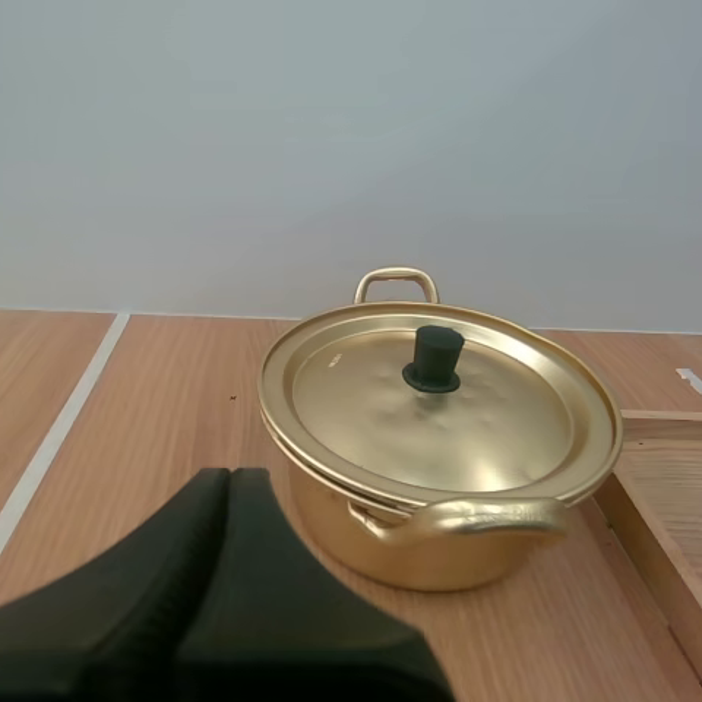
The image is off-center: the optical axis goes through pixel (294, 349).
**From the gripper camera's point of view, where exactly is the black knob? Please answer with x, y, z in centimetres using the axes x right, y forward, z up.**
(6.4, 26.5, -1.1)

